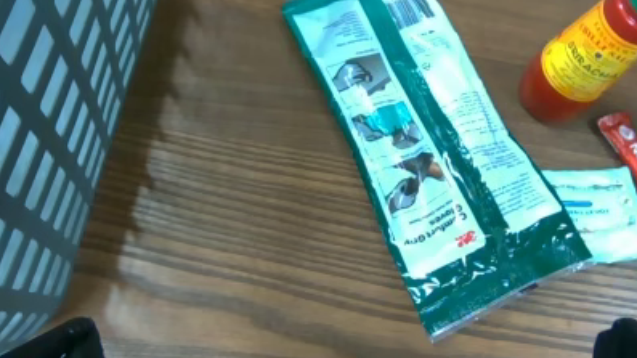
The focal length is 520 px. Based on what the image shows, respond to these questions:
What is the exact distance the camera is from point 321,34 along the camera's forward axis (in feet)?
1.420

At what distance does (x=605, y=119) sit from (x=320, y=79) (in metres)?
0.254

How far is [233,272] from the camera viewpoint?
37.6 centimetres

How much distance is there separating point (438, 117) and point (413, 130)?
2.4 cm

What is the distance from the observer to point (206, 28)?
1.433 ft

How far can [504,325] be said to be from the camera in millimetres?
382

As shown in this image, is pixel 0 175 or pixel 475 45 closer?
pixel 0 175

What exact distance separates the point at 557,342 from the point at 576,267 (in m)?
0.062

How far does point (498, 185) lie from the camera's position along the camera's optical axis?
0.382m

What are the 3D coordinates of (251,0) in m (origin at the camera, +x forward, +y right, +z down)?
(0.451, -0.058, -0.154)

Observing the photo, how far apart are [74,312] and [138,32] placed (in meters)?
0.194

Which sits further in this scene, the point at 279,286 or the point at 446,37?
the point at 446,37

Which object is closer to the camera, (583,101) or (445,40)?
(583,101)

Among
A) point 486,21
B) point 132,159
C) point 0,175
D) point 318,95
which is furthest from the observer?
point 486,21

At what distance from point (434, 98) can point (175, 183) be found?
210mm

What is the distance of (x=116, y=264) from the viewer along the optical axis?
37.1 centimetres

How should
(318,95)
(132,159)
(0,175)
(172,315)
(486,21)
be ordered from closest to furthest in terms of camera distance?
1. (0,175)
2. (172,315)
3. (132,159)
4. (318,95)
5. (486,21)

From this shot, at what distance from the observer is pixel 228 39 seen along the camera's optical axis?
1.430 ft

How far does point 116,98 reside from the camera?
355 mm

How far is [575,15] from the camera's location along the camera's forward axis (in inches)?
19.06

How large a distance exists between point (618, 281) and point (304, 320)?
0.253 meters

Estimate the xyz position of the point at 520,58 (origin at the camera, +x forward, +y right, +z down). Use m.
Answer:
(0.461, 0.186, -0.110)

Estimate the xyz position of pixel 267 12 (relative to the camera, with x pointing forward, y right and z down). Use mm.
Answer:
(449, -43, -144)
